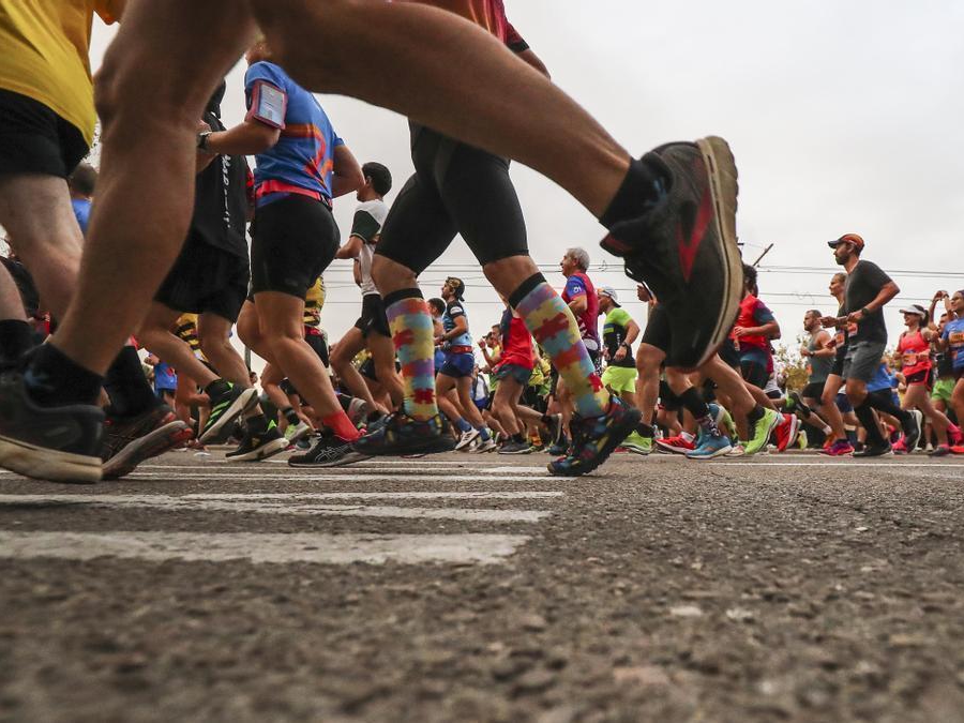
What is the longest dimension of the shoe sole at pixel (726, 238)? approx. 10.7 in
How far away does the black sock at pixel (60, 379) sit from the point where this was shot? approx. 44.6 in
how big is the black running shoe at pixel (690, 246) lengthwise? approx. 10.7 in
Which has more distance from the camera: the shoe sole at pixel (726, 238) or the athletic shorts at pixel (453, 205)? the athletic shorts
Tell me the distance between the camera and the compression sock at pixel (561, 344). approx. 74.0 in
